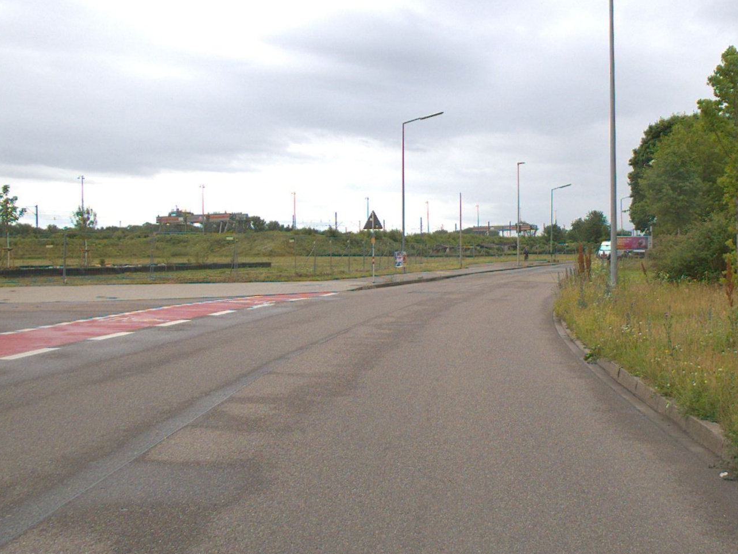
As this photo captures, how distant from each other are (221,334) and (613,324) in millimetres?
6490

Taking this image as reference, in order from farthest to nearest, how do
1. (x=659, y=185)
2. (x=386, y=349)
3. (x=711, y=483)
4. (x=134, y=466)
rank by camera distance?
1. (x=659, y=185)
2. (x=386, y=349)
3. (x=134, y=466)
4. (x=711, y=483)

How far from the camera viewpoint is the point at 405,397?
356 inches

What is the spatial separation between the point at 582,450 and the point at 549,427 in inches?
33.8

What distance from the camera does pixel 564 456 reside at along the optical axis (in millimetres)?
6490

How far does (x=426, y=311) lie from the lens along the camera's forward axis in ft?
67.3

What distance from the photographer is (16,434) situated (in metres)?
7.45

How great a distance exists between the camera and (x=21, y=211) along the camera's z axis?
6720cm

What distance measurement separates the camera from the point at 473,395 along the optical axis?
9158 mm

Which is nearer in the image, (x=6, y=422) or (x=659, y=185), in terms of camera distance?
(x=6, y=422)

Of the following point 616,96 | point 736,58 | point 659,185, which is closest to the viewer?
point 736,58

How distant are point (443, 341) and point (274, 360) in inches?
133

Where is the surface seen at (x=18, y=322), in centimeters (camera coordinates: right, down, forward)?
(-672, 83, 1833)

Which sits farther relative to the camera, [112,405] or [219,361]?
[219,361]

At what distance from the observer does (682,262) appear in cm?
2371

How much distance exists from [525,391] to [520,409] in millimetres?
1032

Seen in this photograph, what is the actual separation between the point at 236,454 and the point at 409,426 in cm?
166

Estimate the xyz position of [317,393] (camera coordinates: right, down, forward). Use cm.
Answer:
(-52, 111, 935)

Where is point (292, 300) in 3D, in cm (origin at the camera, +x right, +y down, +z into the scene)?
(-199, 57, 2445)

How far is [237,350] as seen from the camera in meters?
13.1

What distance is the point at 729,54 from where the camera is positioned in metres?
19.7

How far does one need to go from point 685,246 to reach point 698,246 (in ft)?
1.70

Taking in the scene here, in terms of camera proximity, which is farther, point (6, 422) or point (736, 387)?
point (6, 422)
